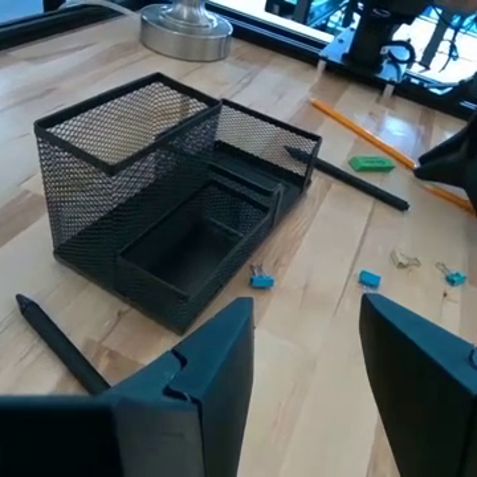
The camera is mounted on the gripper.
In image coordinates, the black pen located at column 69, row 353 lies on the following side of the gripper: left.
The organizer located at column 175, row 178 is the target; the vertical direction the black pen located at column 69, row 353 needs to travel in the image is up.
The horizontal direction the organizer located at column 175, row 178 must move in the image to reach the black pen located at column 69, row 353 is left.
